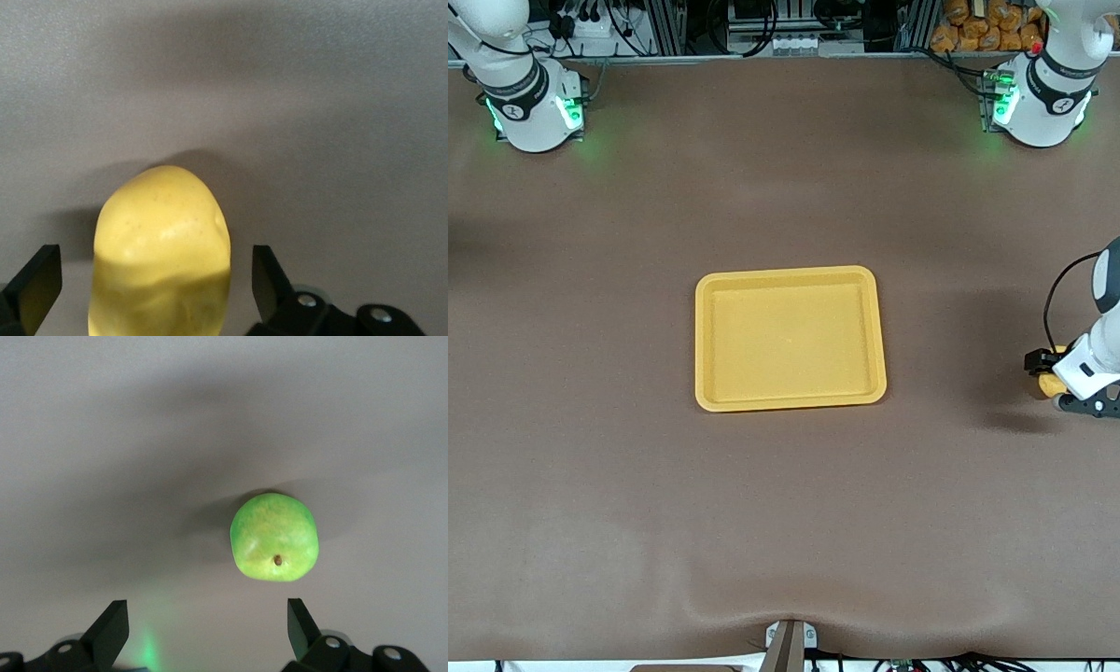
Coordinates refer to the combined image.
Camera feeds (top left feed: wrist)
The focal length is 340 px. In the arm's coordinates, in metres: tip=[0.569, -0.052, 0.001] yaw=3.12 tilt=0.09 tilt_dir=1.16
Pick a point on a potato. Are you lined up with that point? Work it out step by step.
Potato: pixel (161, 260)
Where the gripper would land: (156, 268)
Error right in the picture ≈ 0.005 m
Error up in the picture ≈ 0.025 m
Picture right, in the arm's axes = (cos(yaw), sin(yaw)) = (cos(3.12), sin(3.12)) = (-1.000, 0.022)
Picture up, in the arm's axes = (-sin(yaw), cos(yaw)) = (-0.022, -1.000)
Move = error right × picture right + error up × picture up = 0.005 × (-1.000, 0.022) + 0.025 × (-0.022, -1.000) = (-0.006, -0.025) m
Goal = tip + move = (0.569, -0.052) + (-0.006, -0.025) = (0.563, -0.077) m
Distance to move = √((-0.006)² + (-0.025)²) = 0.026 m
Lined up (within 0.02 m)? 0.026 ≥ 0.02, so no
